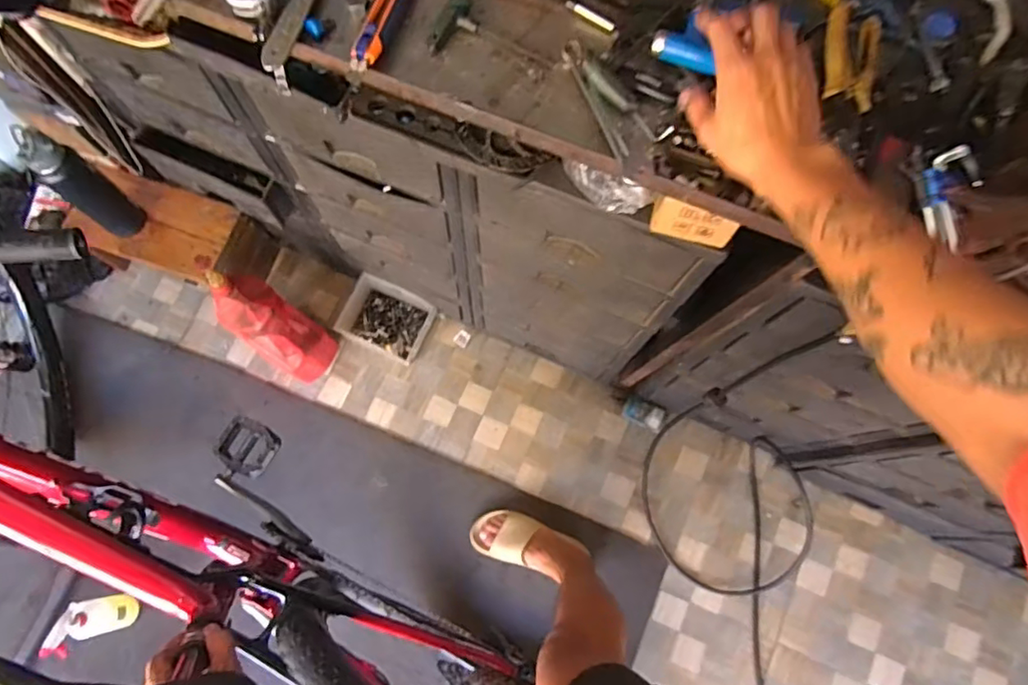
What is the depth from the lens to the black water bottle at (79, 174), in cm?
119.5
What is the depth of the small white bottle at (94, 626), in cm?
123.0
